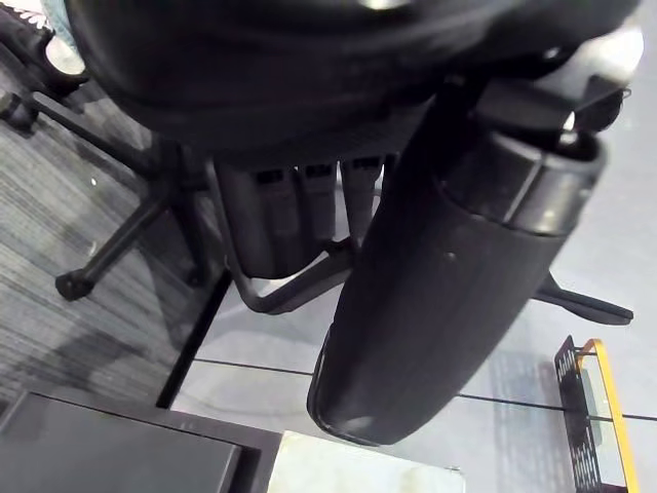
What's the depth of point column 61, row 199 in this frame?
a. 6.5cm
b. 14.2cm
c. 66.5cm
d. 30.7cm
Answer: c.
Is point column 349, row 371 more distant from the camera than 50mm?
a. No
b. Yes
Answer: b.
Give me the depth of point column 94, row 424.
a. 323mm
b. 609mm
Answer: a.
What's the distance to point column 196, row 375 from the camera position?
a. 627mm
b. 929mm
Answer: b.
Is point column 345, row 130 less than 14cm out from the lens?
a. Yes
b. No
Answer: a.
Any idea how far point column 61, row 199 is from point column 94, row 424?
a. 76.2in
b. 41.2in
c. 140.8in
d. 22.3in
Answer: d.
